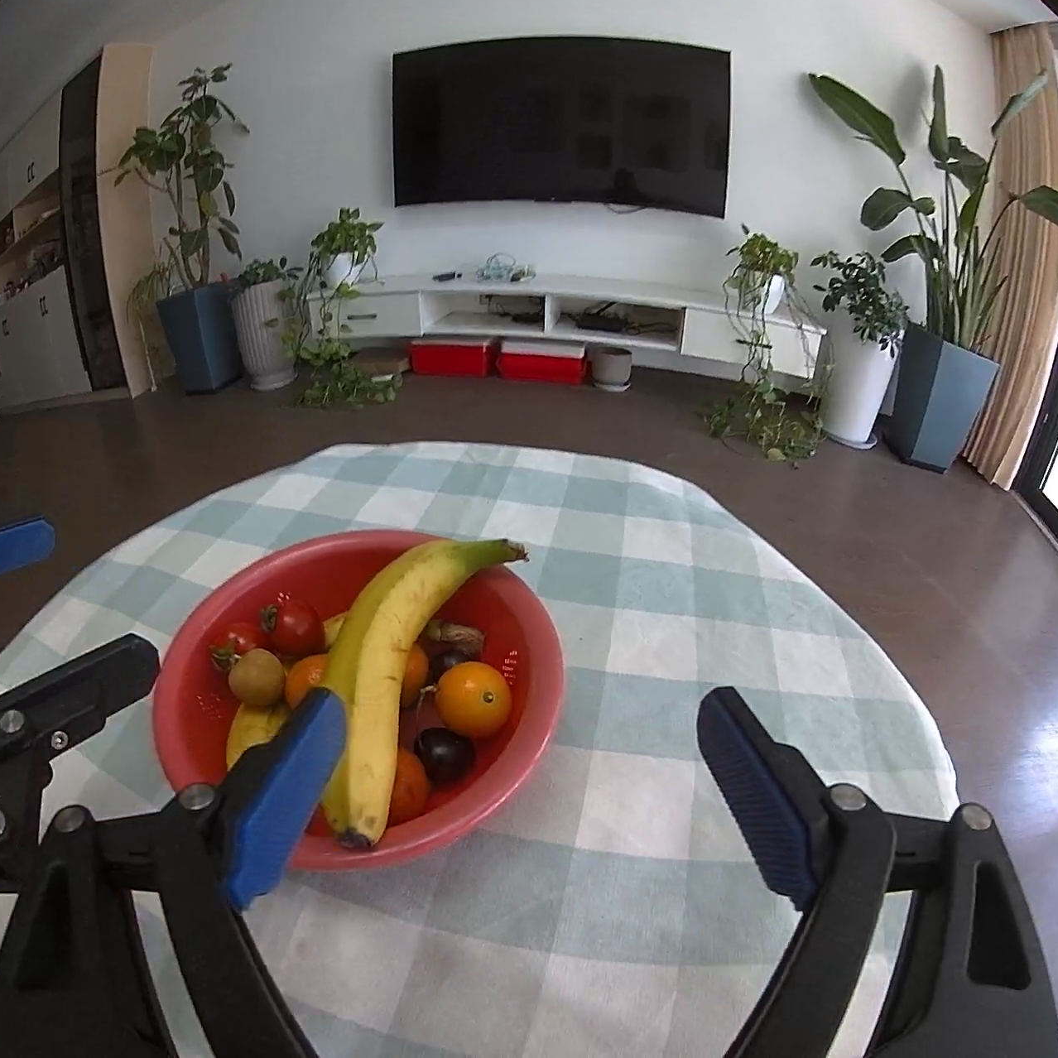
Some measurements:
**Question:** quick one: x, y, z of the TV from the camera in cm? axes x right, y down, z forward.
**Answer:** 23.2, -160.7, 144.2

